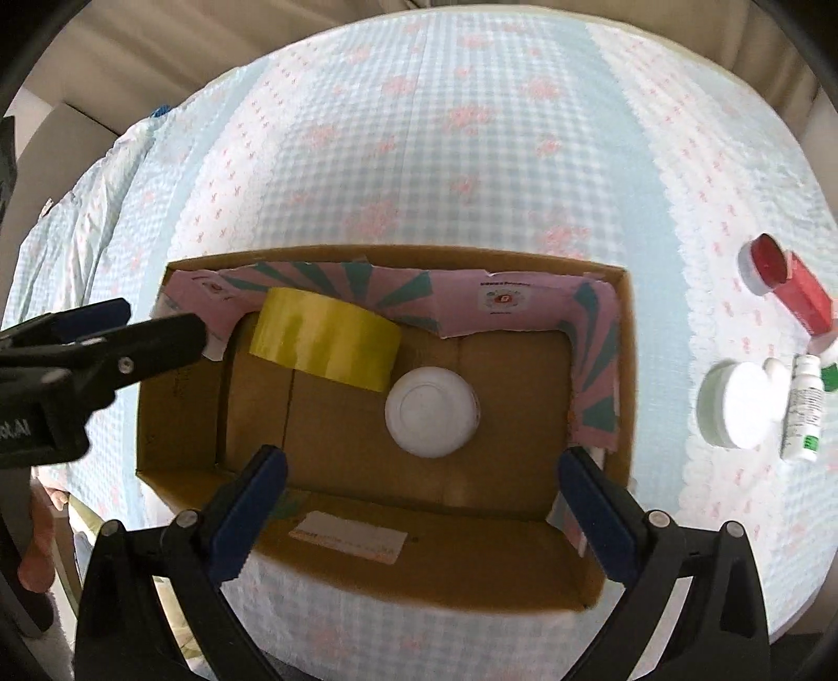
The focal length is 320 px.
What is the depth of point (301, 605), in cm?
21.7
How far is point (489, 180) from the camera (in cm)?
24.3
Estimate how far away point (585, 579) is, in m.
0.111
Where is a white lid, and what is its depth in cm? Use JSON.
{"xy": [432, 410], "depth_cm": 17.7}
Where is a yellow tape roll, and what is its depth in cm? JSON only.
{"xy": [315, 334], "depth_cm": 16.6}
